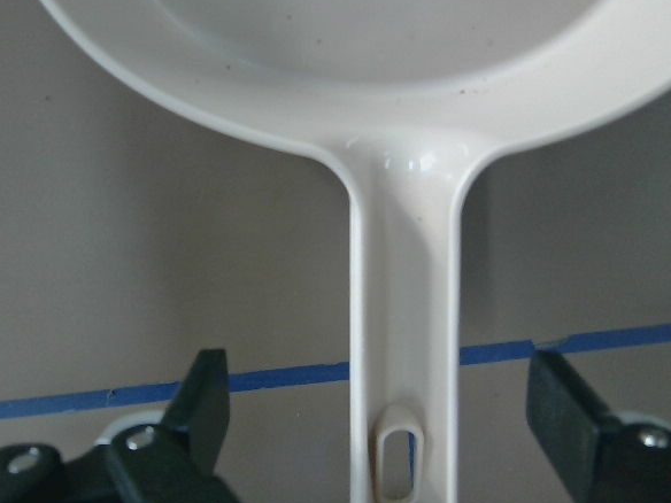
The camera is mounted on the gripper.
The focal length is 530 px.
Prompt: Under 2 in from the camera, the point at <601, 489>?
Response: no

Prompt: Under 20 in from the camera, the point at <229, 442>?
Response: yes

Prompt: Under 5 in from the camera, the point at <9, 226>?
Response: no

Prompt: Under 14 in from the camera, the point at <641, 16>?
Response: yes

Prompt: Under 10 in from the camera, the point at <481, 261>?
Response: yes

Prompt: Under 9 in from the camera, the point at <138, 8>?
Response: yes

